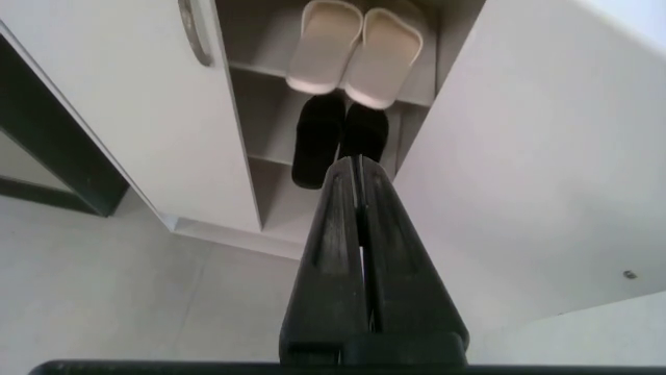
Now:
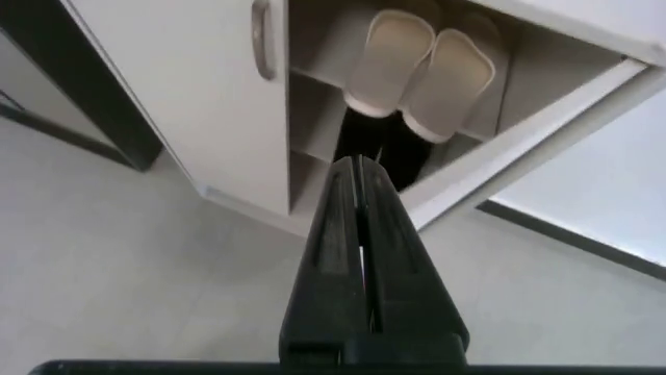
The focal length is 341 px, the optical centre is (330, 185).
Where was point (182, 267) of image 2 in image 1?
[159, 306]
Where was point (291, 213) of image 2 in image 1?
[264, 229]
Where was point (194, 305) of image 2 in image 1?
[175, 344]
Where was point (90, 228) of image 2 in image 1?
[54, 283]
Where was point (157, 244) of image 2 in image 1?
[130, 287]
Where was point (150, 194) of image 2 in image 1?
[118, 237]
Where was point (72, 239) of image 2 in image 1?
[35, 297]
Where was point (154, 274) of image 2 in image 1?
[129, 319]
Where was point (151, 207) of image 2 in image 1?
[120, 251]
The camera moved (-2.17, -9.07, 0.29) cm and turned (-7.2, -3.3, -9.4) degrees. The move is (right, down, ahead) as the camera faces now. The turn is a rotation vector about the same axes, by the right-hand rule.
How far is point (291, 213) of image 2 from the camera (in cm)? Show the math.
In image 1: (264, 229)
Lens distortion: small
With the camera's turn undone = (264, 229) rotated by (7.2, 3.3, 9.4) degrees = (282, 176)
Disparity in y = 176 - 213 = -37 px
Pixels from centre = 176 - 185 = -9 px
Depth = (focal length * move down - pixels from centre * move ahead) / disparity = (341 * (-9.07) - (-9) * 0.29) / (-37) = (-3092.87 - (-2.61)) / (-37) = -3090.26 / (-37) = 83.5 cm
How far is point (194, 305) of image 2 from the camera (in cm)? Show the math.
In image 1: (175, 344)
Lens distortion: small
With the camera's turn undone = (175, 344) rotated by (7.2, 3.3, 9.4) degrees = (185, 268)
Disparity in y = 268 - 305 = -37 px
Pixels from centre = 268 - 185 = 83 px
Depth = (focal length * move down - pixels from centre * move ahead) / disparity = (341 * (-9.07) - 83 * 0.29) / (-37) = (-3092.87 - 24.07) / (-37) = -3116.94 / (-37) = 84.2 cm
